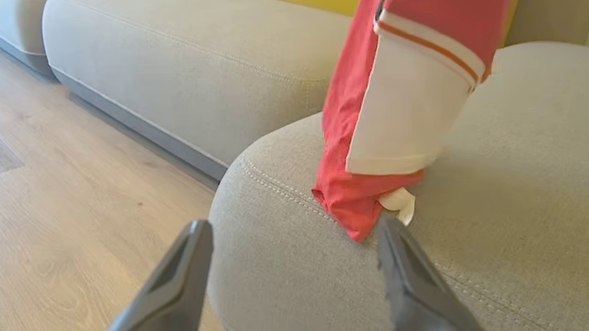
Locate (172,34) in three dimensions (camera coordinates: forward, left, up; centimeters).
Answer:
(92.5, 26.3, 28.2)

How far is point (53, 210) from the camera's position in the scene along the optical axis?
0.907 meters

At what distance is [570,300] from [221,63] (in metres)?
0.689

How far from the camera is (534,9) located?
1.142 meters

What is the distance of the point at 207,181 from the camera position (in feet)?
3.385

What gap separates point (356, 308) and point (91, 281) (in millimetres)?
555

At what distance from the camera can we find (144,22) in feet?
3.294

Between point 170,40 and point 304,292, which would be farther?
point 170,40

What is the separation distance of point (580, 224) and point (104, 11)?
1.167m

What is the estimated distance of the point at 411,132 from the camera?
316 millimetres

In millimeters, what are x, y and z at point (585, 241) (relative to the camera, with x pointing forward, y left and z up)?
(321, -229, -60)

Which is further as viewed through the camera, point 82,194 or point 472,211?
point 82,194

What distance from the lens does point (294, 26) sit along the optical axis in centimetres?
93.9

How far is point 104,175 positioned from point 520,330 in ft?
3.214

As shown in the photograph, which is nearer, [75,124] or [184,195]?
[184,195]

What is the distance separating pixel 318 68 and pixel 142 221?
0.479 metres

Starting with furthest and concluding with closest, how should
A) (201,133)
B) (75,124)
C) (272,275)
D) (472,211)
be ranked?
(75,124)
(201,133)
(272,275)
(472,211)

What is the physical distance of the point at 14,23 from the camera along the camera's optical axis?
1537 millimetres

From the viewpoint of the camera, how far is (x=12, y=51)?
170.7 centimetres

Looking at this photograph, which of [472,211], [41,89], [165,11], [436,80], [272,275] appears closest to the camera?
[436,80]

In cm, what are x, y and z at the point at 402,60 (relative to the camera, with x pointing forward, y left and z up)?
(28.2, -7.2, 7.0)

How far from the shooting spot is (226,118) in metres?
0.824

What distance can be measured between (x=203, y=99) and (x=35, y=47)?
1019mm
